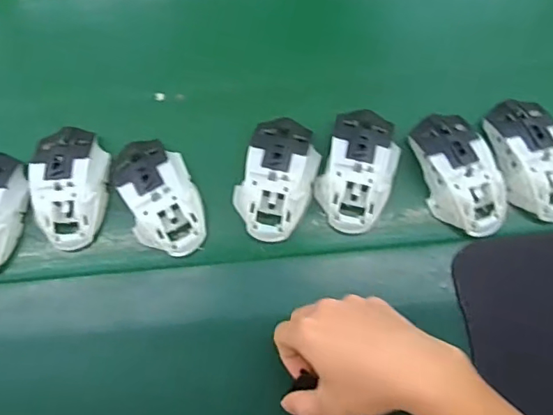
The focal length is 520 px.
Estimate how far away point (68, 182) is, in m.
0.466
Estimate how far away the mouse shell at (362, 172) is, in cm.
47.5
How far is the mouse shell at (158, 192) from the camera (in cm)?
47.7
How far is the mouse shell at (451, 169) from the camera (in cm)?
47.1
